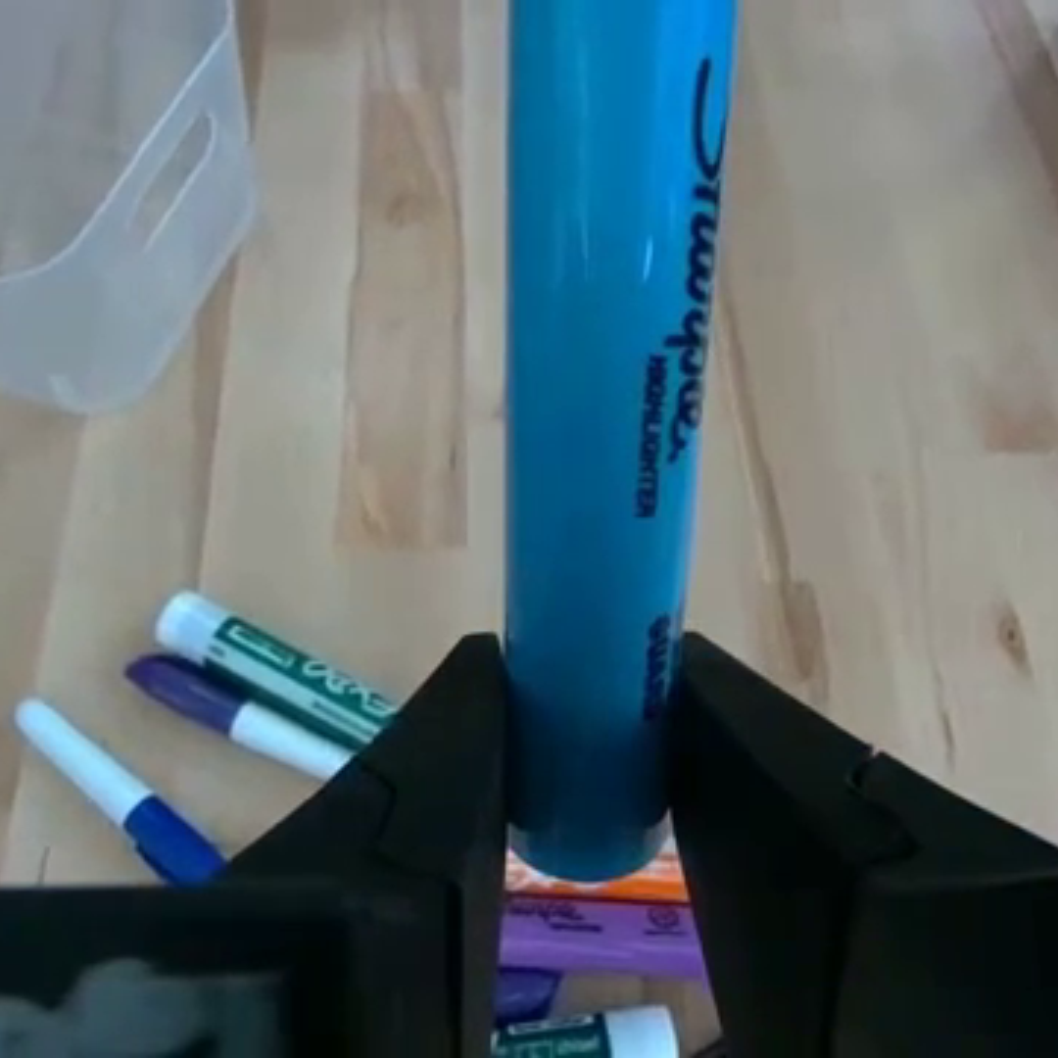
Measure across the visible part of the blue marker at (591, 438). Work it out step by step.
Real size ≈ 1.6 cm
Endpoints: (508, 437), (696, 441)
Size in the image = √((696 − 508)² + (441 − 437)²) = 188 px
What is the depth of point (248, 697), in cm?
27.9
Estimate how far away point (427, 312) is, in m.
0.355
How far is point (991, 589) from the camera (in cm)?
30.9
